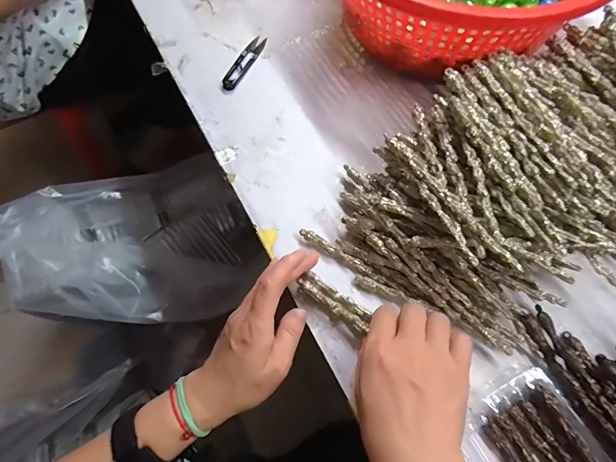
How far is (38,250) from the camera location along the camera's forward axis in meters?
0.632

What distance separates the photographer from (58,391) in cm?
88.4

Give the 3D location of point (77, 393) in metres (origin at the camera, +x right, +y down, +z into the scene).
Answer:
(-0.523, 0.369, 0.850)

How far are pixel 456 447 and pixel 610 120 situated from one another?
11.84 inches

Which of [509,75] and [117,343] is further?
[117,343]

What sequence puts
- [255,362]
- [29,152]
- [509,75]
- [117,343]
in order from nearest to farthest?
1. [255,362]
2. [509,75]
3. [117,343]
4. [29,152]

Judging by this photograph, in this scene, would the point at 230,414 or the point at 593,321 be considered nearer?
the point at 230,414

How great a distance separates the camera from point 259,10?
0.545 metres

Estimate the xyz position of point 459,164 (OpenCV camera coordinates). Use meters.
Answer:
(0.138, -0.060, 0.338)

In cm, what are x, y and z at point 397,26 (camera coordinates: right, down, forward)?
(9.8, -22.5, 41.1)

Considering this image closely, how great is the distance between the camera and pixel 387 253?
358 millimetres

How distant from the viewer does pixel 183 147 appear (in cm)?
82.4

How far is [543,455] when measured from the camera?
311 millimetres

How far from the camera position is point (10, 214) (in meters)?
0.666

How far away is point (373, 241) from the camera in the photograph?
0.362m

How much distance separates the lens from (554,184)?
0.309 meters

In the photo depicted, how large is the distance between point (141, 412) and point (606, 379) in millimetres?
408

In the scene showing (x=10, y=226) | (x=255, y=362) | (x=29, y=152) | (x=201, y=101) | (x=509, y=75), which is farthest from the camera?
(x=29, y=152)

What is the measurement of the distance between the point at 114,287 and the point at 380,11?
0.617m

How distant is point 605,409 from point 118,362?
35.98 inches

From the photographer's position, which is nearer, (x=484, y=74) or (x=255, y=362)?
(x=255, y=362)

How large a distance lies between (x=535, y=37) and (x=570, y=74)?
2.87 inches

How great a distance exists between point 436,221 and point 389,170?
74 millimetres
